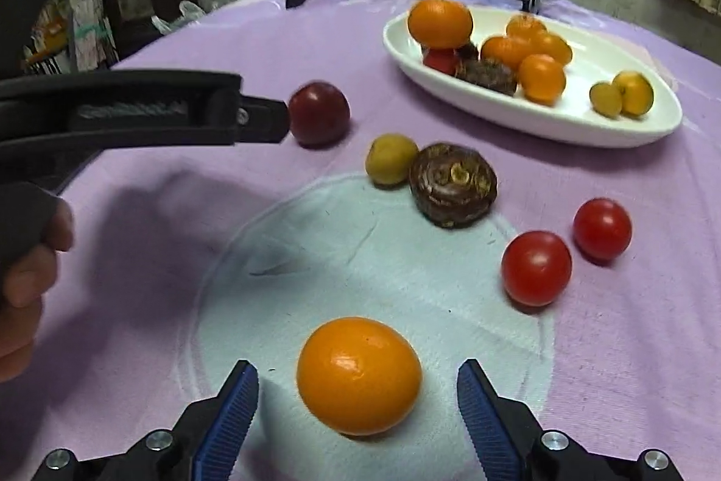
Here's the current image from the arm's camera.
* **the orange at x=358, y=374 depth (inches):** 4.0
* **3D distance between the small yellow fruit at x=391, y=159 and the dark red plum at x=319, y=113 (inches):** 2.2
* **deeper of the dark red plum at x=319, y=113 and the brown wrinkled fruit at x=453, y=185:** dark red plum
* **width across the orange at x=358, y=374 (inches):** 1.5
